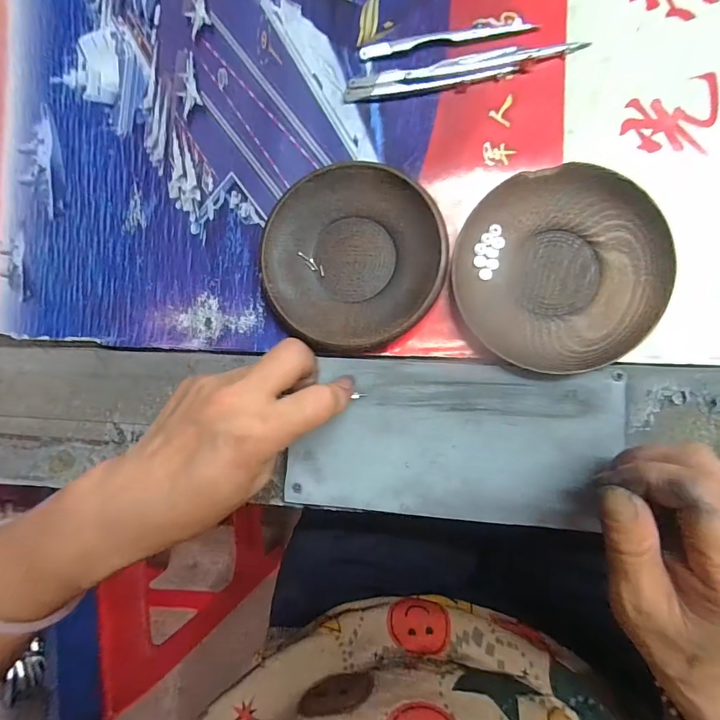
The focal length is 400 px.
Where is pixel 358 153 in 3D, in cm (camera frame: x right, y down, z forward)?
(-0.1, -13.4, 25.9)

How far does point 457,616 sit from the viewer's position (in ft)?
1.028

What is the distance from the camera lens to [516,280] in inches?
9.44

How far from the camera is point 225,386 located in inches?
7.81

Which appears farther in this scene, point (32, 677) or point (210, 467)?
point (32, 677)

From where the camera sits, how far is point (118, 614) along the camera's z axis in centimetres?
50.2

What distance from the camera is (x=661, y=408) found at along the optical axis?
9.05 inches

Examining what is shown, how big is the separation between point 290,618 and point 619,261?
1.354 feet

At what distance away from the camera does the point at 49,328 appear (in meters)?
0.292

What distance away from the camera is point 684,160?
0.231 m

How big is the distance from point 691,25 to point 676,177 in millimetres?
91

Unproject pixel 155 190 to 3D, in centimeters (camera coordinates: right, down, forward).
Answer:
(-14.5, -12.1, 28.2)

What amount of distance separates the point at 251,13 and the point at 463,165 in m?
0.181

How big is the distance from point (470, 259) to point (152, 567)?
107.4 centimetres

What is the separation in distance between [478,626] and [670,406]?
0.213 meters

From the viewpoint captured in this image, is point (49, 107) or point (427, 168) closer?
point (427, 168)

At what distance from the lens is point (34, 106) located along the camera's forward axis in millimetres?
299

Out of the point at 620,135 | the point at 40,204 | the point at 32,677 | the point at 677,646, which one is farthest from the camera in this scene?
the point at 32,677

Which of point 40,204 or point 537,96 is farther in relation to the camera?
point 40,204

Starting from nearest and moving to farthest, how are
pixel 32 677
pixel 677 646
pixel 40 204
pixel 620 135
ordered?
pixel 677 646 → pixel 620 135 → pixel 40 204 → pixel 32 677

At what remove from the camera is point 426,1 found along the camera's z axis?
256 millimetres

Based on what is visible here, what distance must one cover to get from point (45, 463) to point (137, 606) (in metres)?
0.352

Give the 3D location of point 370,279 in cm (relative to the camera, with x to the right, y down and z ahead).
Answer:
(0.7, -5.1, 25.3)
